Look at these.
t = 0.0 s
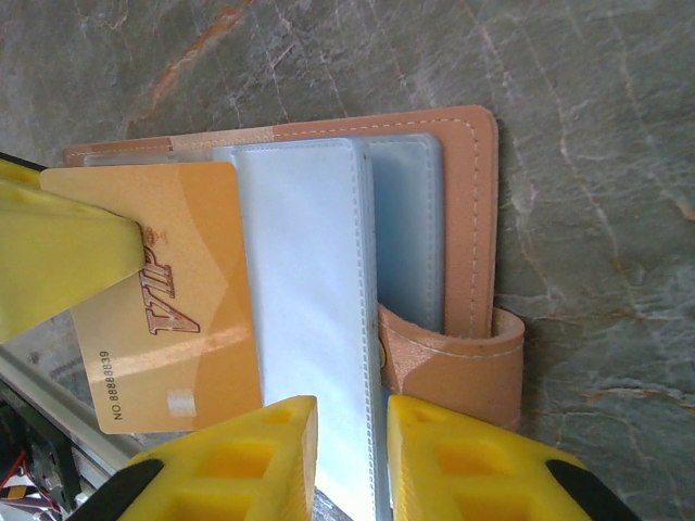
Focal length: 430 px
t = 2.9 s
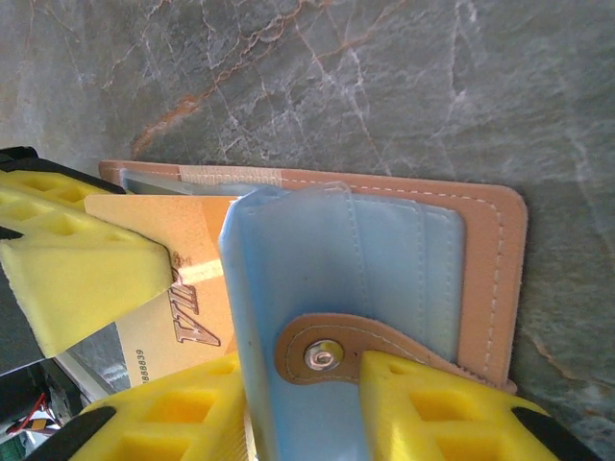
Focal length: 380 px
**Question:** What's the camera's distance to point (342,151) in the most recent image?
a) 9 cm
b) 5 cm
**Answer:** a

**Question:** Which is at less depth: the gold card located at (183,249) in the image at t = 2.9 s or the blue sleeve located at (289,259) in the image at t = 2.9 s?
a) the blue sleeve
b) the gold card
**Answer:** a

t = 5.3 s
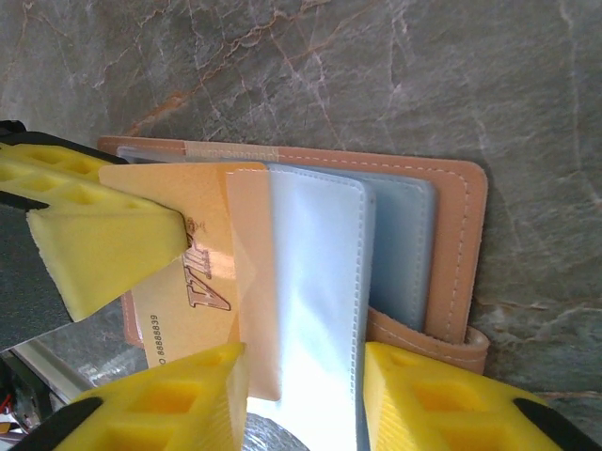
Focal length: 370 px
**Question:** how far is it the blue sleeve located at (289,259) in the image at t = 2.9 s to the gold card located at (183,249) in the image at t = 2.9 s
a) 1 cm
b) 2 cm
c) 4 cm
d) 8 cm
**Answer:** c

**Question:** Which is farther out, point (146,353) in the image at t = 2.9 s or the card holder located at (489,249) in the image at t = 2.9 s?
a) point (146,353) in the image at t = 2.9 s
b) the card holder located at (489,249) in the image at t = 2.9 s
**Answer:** a

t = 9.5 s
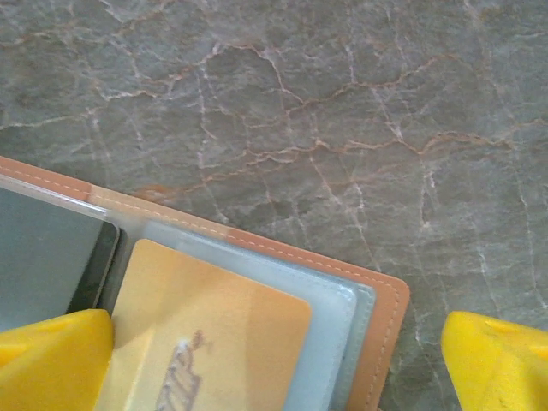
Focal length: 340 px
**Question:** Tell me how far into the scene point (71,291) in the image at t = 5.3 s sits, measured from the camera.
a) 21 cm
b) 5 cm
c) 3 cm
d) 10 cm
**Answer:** d

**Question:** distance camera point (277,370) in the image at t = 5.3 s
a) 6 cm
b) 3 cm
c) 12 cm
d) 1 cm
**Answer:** c

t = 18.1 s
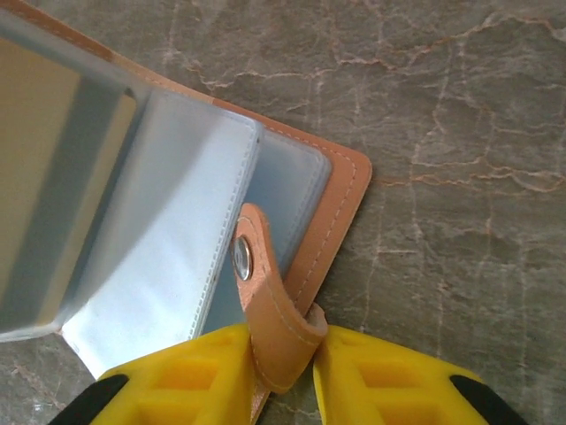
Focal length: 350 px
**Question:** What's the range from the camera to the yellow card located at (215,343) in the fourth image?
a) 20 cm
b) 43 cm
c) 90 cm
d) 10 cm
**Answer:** d

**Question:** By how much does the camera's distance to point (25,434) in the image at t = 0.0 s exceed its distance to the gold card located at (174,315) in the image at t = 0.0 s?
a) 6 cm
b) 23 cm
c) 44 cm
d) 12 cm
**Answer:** b

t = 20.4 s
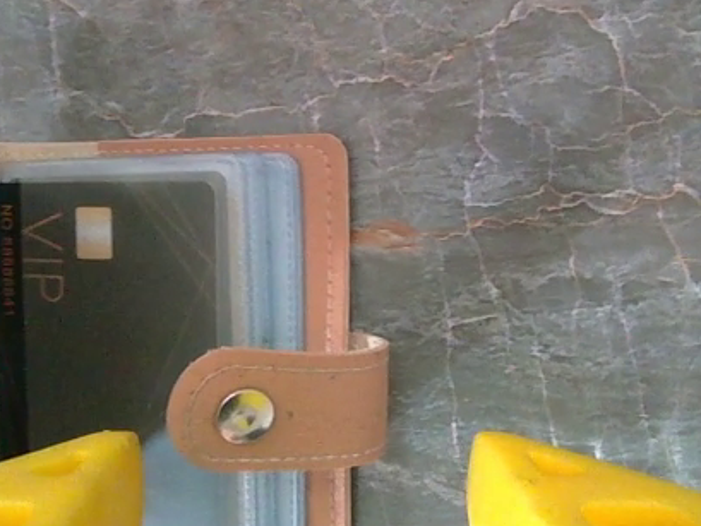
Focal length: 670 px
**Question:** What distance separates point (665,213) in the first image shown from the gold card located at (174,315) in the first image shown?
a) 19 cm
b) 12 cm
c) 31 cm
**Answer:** b

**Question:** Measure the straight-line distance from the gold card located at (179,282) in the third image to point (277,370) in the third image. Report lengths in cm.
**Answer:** 4 cm

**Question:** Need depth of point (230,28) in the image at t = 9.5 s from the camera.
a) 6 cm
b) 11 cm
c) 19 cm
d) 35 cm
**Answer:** b

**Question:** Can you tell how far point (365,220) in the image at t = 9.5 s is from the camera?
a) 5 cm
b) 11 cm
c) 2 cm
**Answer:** b

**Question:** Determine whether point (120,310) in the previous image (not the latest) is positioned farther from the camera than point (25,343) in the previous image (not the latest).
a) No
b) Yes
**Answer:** a

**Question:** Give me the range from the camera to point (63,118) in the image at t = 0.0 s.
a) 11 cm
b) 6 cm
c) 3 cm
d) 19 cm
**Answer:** d

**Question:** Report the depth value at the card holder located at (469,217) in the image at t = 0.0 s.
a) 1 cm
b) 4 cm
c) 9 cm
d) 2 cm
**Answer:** c

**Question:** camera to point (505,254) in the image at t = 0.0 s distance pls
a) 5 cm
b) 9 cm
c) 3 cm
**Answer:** b

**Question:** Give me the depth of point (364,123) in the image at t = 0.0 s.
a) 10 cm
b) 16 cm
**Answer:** a

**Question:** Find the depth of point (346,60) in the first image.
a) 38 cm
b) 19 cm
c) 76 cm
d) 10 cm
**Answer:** d

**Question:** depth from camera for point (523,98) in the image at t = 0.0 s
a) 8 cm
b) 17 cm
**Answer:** a

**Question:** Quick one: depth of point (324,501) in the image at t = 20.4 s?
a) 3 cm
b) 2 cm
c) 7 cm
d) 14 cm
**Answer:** d

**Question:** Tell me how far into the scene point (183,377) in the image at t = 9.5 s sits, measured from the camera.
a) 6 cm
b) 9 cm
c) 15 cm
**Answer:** b

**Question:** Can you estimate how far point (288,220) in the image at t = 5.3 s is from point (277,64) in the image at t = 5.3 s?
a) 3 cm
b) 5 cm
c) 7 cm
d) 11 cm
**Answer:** b

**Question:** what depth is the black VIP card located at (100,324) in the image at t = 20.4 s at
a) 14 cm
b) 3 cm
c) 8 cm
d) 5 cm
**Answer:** a

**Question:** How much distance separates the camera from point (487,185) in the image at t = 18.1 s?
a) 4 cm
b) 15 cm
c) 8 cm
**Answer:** c

